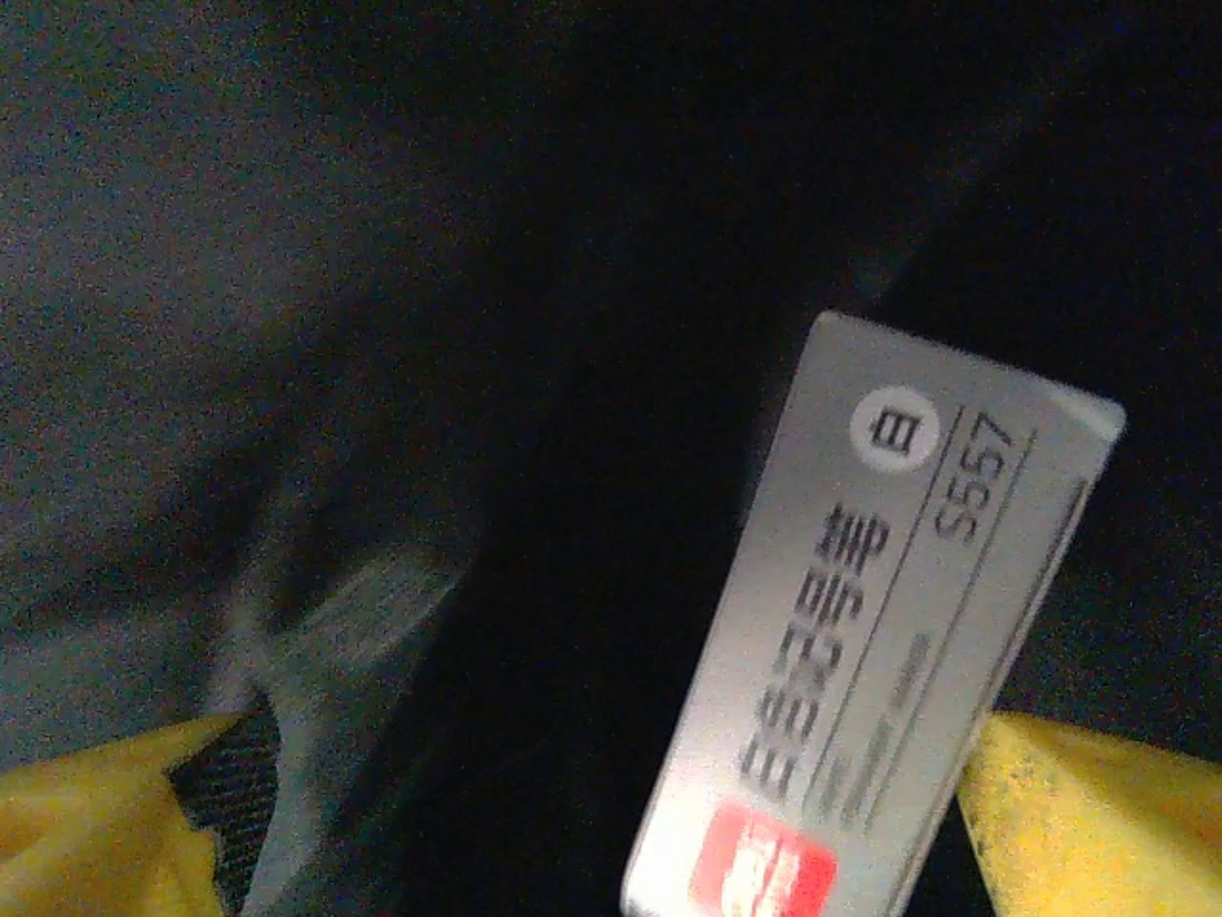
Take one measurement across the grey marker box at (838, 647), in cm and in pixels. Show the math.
Physical size ≈ 3.2 cm
Endpoints: (720, 607), (991, 699)
Apparent size = √((991 - 720)² + (699 - 607)²) = 286 px
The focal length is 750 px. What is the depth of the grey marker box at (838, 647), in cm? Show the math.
Distance = focal length · physical size / apparent size = 750 · 3.2 / 286 = 8.4 cm
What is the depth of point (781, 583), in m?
0.09
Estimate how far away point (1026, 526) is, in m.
0.08
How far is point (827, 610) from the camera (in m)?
0.09
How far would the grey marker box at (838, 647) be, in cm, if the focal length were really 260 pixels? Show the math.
Distance = focal length · physical size / apparent size = 260 · 3.2 / 286 = 2.9 cm
